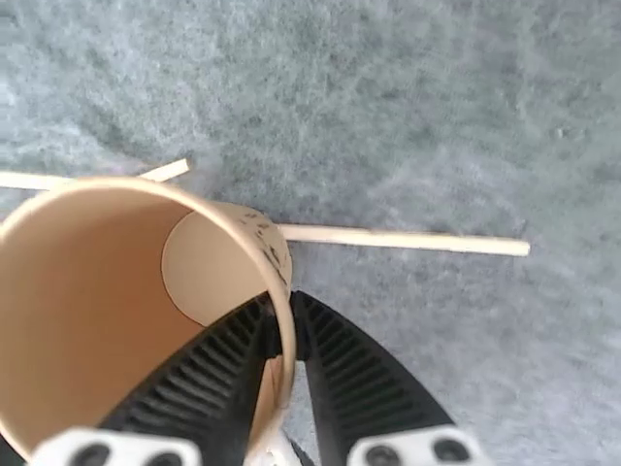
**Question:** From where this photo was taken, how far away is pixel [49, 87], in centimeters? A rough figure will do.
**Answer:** 16 centimeters

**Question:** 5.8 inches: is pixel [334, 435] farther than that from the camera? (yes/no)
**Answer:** no

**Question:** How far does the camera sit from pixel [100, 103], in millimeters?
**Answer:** 164 millimeters

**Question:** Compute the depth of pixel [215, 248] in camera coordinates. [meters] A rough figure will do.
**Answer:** 0.19 meters

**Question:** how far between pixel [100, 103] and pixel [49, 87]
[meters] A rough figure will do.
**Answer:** 0.02 meters

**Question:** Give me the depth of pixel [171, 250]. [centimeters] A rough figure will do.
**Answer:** 19 centimeters

